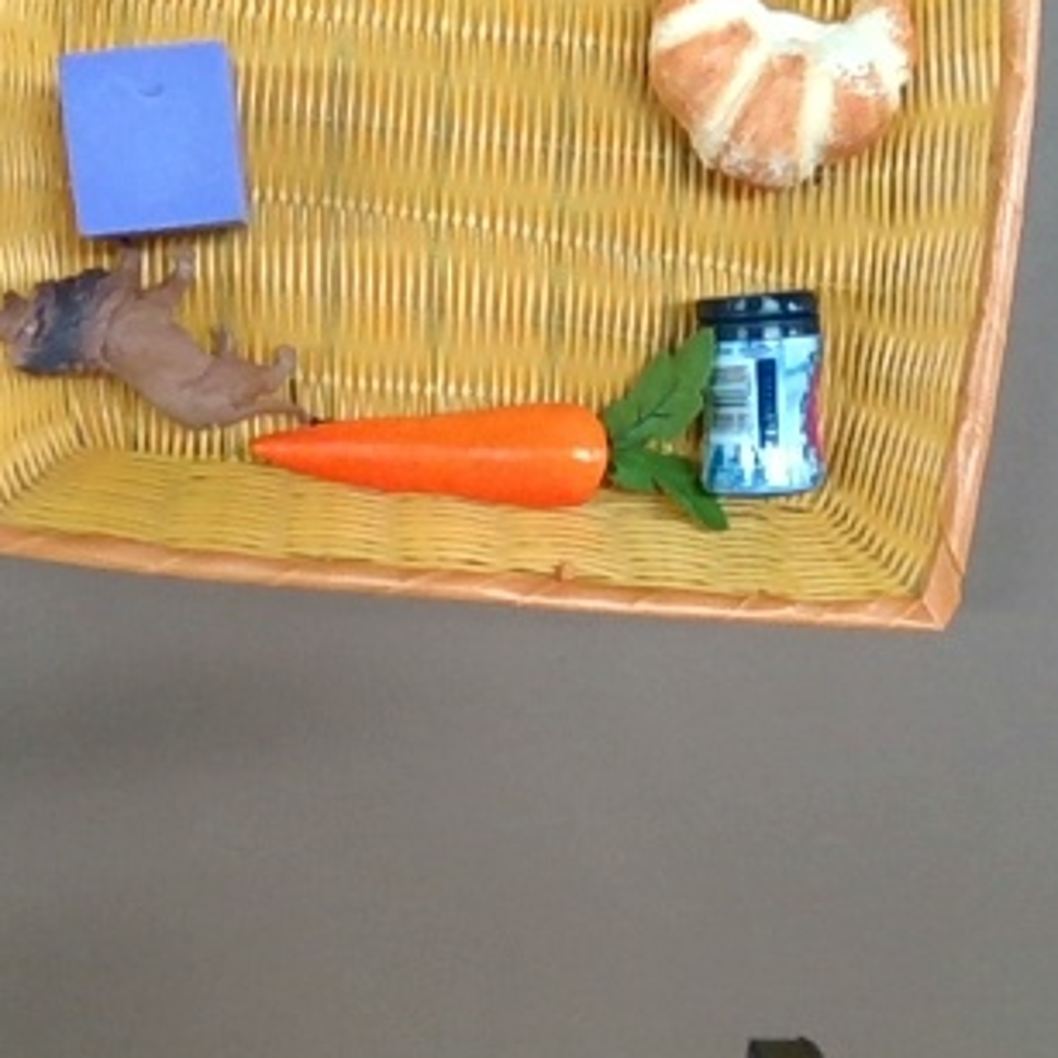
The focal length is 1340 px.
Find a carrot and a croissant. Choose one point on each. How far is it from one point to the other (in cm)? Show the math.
Carrot: at (546, 453), depth ~ 52.7 cm
Croissant: at (780, 91), depth ~ 48.9 cm
Difference across the image ~ 15.5 cm
Depth difference = 52.7 - 48.9 = 3.8 cm
Distance = sqrt(difference across the image**2 + depth difference**2) = sqrt(15.5**2 + 3.8**2) = 16.0 cm
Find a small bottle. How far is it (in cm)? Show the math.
Position in the image: (759, 432)
Edges: (758, 295), (766, 495)
Span in pixels = sqrt((766 - 758)**2 + (495 - 295)**2) = 200 px
Actual span ~ 7.7 cm
Depth = focal length * actual span / span in pixels = 1340 * 7.7 / 200 = 51.6 cm
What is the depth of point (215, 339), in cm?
54.1
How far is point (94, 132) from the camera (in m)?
0.47
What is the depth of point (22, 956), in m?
0.60
